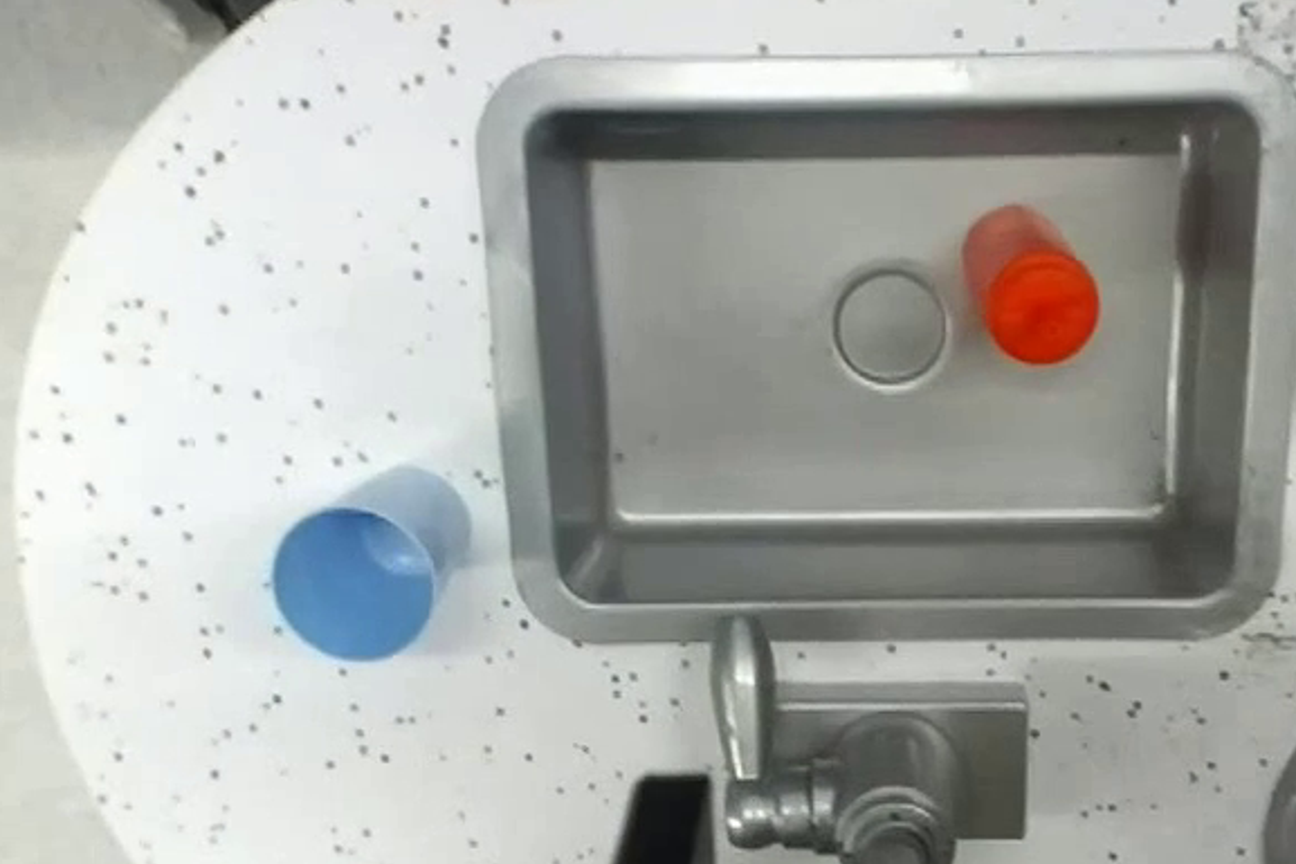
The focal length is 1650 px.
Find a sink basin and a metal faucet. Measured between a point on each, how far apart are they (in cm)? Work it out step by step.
Sink basin: pixel (791, 454), depth ~ 58.8 cm
Metal faucet: pixel (870, 768), depth ~ 50.6 cm
Gap in the image plane ~ 11.0 cm
Depth gap = 58.8 - 50.6 = 8.2 cm
Total distance = sqrt(gap in the image plane**2 + depth gap**2) = sqrt(11.0**2 + 8.2**2) = 13.7 cm
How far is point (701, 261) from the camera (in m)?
0.568
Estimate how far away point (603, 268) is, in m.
0.566
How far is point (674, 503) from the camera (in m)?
0.592
